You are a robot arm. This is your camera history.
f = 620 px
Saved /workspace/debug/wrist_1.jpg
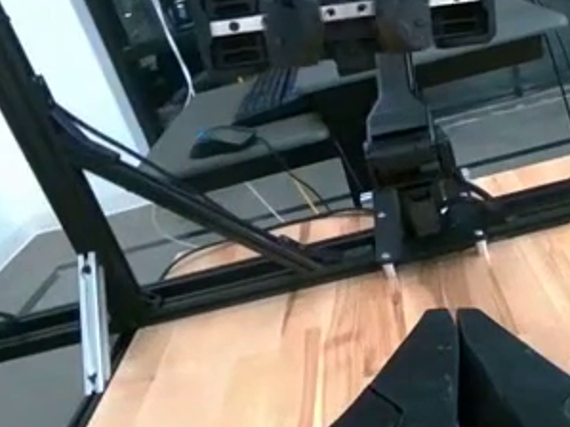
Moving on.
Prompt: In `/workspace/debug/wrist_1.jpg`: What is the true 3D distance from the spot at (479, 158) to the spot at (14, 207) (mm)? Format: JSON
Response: {"result_mm": 2423}

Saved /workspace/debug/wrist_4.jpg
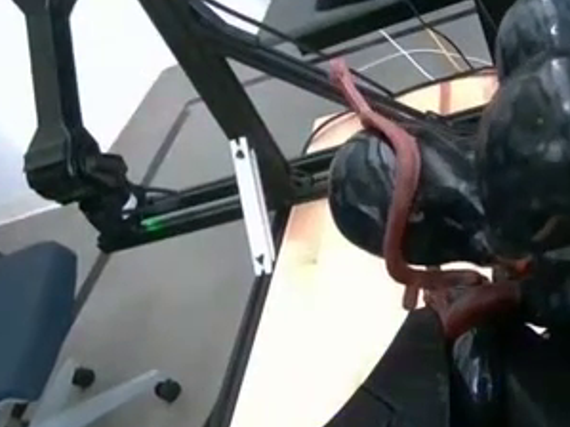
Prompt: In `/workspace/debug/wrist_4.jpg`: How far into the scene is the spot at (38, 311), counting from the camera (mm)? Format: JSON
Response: {"result_mm": 1476}

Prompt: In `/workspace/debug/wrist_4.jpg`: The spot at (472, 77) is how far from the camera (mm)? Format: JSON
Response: {"result_mm": 774}

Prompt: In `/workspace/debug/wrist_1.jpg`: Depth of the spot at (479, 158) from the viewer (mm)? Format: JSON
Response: {"result_mm": 3017}

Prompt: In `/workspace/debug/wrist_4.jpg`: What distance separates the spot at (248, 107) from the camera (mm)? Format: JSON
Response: {"result_mm": 684}

